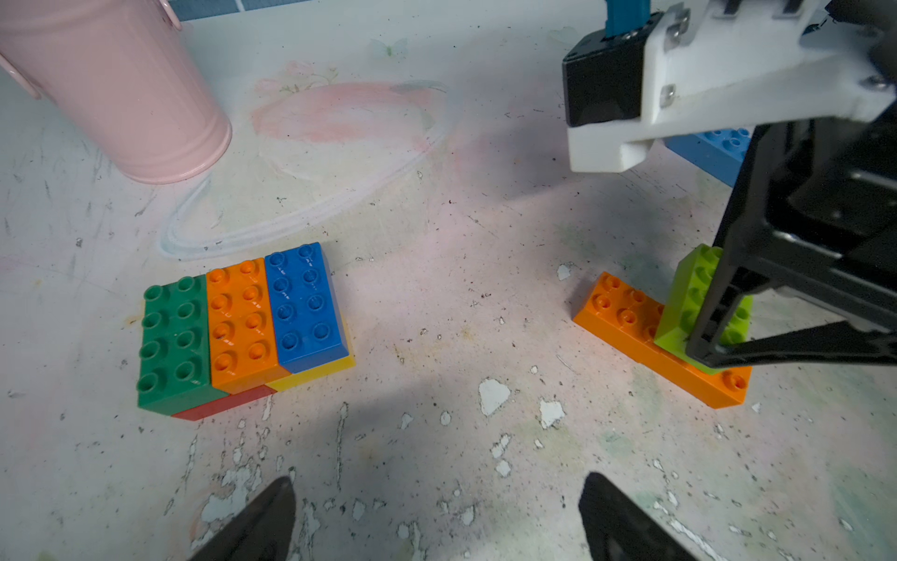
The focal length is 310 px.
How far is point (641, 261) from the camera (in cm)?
23.1
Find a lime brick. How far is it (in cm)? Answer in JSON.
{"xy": [696, 269], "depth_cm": 16.8}
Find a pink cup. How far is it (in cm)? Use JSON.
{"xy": [101, 53], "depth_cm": 18.3}
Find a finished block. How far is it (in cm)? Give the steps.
Location: (313, 343)
Edge pixels: (286, 251), (317, 366)
Apparent span = √((317 - 286)² + (366 - 251)²) = 119 px
True span ≈ 6.5 cm
Distance from the camera = focal length × true span / apparent span = 310 × 6.5 / 119 = 16.9 cm
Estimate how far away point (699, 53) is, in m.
0.097
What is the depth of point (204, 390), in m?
0.154
